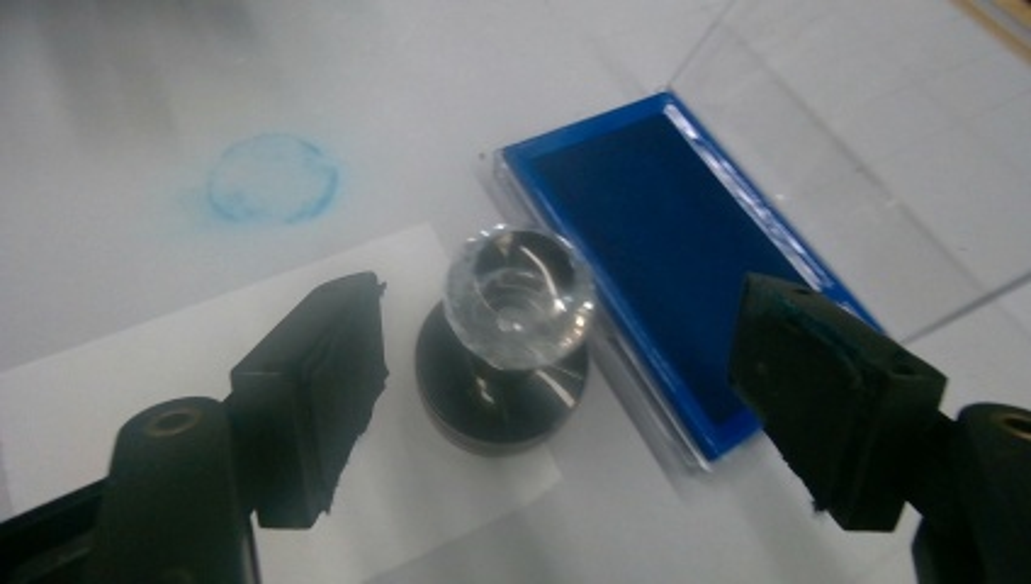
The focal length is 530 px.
Not the length, the width: how wide is the round blue imprint in cm? Tell me briefly. It's about 4.8 cm across.
Could you work out the distance between the white paper sheet at <424, 492> and the round blue imprint at <273, 183> in cm? Tell me briefly. Approximately 13.0 cm.
Which of the white paper sheet and the round blue imprint is at the front, depth-wise? Tell me briefly. The white paper sheet sits closer.
